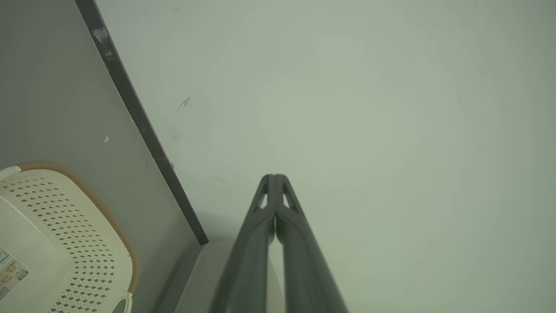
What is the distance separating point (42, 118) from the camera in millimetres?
369

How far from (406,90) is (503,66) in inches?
7.09

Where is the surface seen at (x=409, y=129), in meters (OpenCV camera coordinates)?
(0.296, -0.047, 0.467)

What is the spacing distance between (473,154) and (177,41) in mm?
722

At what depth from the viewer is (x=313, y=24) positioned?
405 millimetres

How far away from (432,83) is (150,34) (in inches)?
24.21

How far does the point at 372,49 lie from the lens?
0.406 m

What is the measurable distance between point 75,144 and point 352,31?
607 mm

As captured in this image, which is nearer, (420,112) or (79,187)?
(79,187)

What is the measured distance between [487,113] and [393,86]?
8.27 inches

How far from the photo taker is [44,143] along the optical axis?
14.61 inches

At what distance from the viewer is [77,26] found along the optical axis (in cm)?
43.7

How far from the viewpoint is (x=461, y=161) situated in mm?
484

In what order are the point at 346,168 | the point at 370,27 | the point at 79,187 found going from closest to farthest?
1. the point at 79,187
2. the point at 370,27
3. the point at 346,168

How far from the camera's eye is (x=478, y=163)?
0.480 meters

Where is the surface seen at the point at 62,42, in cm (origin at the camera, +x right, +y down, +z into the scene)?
(-44.0, -22.3, 40.5)

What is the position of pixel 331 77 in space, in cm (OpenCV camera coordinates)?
(11.4, -15.3, 44.2)

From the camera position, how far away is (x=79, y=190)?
31.0 centimetres

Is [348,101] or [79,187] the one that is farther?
[348,101]

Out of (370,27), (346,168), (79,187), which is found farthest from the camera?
(346,168)

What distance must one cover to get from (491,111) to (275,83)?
1.509 ft

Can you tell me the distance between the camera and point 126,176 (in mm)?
541

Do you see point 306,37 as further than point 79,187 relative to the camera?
Yes
